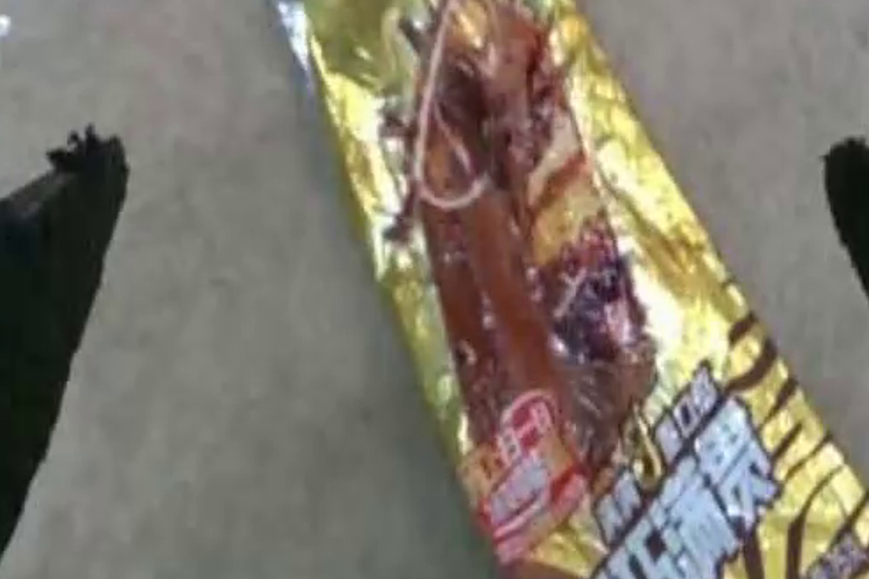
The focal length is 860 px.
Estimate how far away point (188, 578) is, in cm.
19.8
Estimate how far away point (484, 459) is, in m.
0.19
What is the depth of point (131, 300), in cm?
21.8
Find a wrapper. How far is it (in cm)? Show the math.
Location: (548, 278)
Edges: (406, 343), (675, 181)
Size in the image = sqrt((675 - 406)^2 + (343 - 181)^2) = 314 px
True size ≈ 7.1 cm
Distance from the camera = focal length * true size / size in the image = 860 * 7.1 / 314 = 19.4 cm
